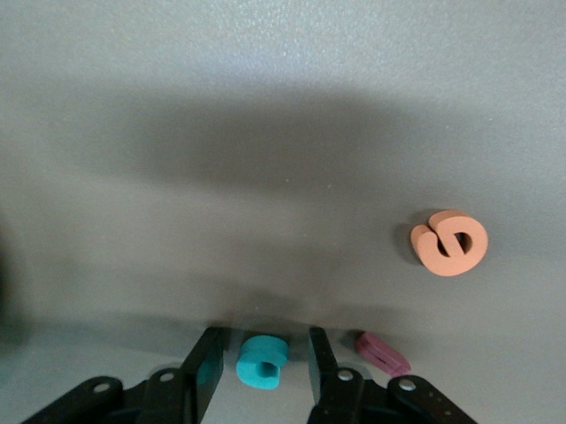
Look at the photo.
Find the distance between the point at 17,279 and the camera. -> Its depth is about 14.2 cm.
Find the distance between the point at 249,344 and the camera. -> Its depth is about 15.0 cm.
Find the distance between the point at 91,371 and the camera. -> Its depth is about 16.1 cm.
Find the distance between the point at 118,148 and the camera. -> Its depth is about 12.2 cm.
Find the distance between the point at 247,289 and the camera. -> Its depth is about 14.4 cm.
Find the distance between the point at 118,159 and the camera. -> Its depth is about 12.4 cm.
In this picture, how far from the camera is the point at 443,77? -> 11.3 cm from the camera.
